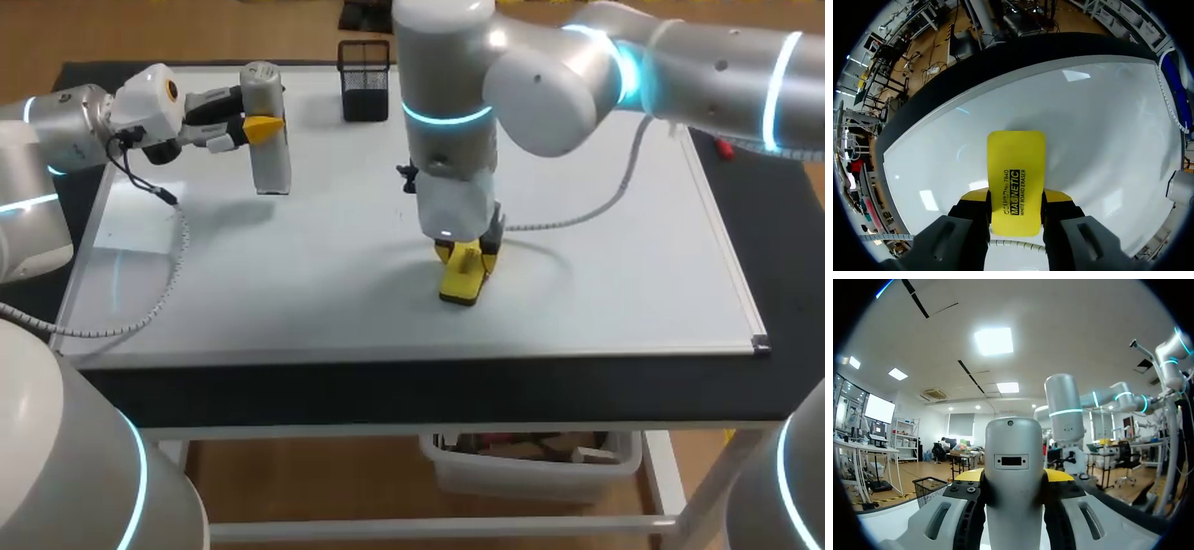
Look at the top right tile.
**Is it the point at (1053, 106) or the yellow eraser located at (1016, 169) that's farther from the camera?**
The point at (1053, 106)

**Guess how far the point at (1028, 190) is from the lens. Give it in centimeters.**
8.7 cm

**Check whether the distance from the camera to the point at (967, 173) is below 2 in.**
No

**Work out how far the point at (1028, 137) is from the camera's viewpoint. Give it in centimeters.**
9.0 cm

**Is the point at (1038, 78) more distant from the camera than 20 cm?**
No

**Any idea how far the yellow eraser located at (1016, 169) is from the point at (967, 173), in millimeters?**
75 mm

